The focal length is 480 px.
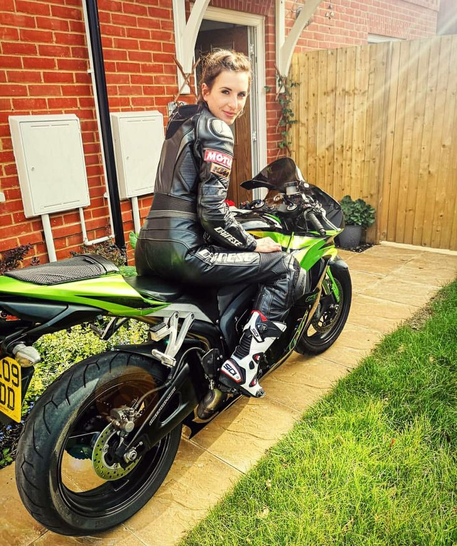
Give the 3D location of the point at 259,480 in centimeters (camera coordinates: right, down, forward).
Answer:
(15, 100, 233)

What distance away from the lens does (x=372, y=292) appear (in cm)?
480

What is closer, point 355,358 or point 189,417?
point 189,417

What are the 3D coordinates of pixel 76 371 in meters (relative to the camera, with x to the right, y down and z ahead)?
(-0.60, 0.39, 1.88)

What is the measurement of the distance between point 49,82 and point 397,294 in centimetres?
364

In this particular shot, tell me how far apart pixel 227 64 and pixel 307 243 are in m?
1.11

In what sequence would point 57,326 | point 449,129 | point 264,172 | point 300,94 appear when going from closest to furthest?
point 57,326, point 264,172, point 449,129, point 300,94

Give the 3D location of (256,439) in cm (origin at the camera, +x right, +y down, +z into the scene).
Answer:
(16, 93, 268)

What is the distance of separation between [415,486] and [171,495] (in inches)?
45.3

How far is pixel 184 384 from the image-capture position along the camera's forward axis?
2.22 metres

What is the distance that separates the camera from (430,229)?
6.09 meters

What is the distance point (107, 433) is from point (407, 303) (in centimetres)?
331

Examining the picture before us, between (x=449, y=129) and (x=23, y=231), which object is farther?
(x=449, y=129)

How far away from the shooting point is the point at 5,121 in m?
3.58

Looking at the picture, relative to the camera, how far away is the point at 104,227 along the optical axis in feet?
14.7

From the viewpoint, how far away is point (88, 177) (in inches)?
168

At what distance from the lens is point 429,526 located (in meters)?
2.06

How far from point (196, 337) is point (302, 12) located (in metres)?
5.29

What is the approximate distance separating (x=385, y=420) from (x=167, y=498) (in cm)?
127

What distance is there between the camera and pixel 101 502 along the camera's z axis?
2098 millimetres

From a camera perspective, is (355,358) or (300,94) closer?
(355,358)

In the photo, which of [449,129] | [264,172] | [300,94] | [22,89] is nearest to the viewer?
[264,172]

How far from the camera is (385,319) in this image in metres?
4.16
